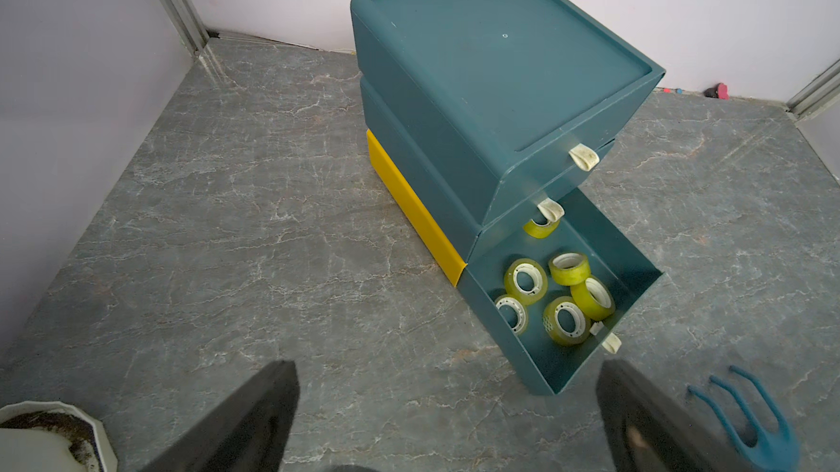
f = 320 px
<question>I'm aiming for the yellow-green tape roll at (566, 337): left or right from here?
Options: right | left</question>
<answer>right</answer>
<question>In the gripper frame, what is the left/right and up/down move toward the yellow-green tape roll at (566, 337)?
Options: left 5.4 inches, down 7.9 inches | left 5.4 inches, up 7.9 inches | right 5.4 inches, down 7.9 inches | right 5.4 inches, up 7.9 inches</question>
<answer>right 5.4 inches, down 7.9 inches</answer>
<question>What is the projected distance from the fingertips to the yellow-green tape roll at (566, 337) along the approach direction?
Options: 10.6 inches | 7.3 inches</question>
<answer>7.3 inches</answer>
